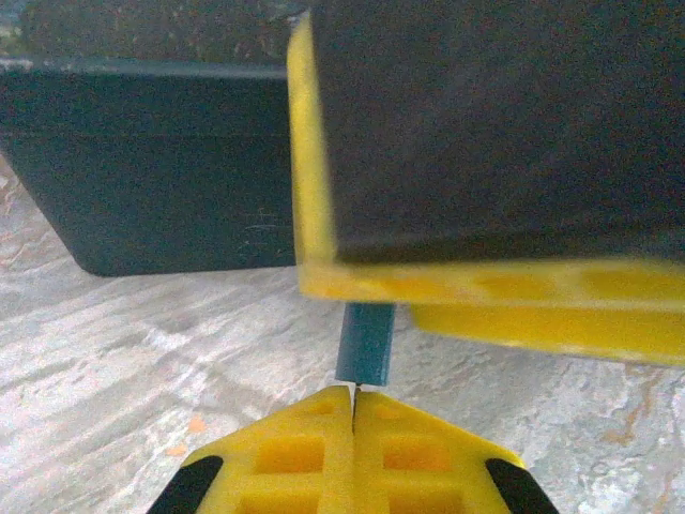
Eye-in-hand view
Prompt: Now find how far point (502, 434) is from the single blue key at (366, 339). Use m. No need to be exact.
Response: 0.07

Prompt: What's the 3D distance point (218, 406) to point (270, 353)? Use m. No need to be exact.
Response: 0.02

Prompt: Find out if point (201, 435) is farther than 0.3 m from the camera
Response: Nope

